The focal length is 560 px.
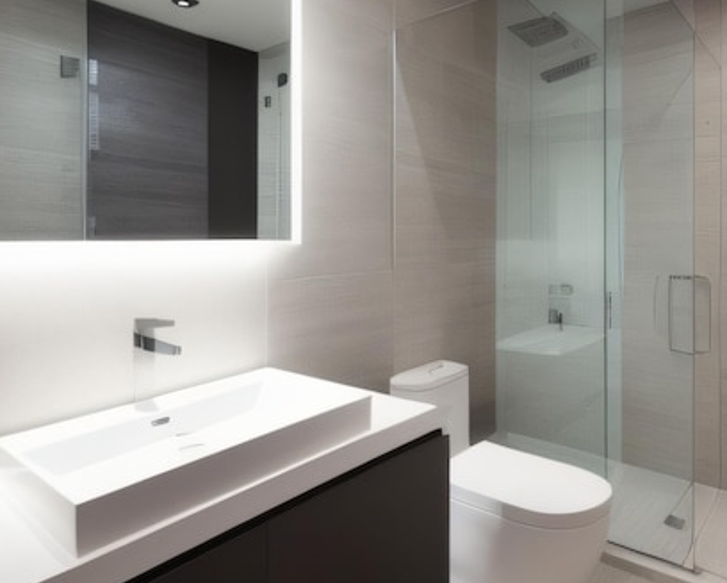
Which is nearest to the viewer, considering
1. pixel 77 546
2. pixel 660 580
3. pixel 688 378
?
pixel 77 546

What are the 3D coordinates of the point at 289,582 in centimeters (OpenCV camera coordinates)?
(-14, 53, 107)

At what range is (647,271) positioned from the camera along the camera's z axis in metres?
2.30

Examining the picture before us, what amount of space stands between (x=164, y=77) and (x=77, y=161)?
1.06ft

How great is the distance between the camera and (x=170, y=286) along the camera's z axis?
146 centimetres

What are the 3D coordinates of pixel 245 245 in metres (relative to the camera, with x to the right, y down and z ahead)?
(-0.34, -0.14, 1.61)

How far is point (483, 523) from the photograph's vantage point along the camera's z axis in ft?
5.73

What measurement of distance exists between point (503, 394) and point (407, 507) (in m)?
1.16

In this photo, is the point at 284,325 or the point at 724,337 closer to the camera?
the point at 284,325

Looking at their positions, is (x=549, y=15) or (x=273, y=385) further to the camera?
(x=549, y=15)

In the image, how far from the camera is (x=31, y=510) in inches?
36.2

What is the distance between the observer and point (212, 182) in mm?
1525

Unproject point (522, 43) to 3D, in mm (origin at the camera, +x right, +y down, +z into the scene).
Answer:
(579, -904, 1996)

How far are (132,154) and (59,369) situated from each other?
1.71 feet

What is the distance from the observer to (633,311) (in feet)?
7.25

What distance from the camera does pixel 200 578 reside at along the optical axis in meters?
0.92

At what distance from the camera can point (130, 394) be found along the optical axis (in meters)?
1.39

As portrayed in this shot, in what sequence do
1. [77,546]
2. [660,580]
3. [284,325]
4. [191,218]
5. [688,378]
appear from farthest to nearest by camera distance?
[688,378] → [660,580] → [284,325] → [191,218] → [77,546]

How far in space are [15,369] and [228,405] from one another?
487 millimetres

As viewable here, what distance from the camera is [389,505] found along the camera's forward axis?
4.23 ft

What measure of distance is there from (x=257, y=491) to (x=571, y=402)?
1469mm

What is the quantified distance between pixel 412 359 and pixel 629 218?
0.98m

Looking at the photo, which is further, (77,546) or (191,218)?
(191,218)
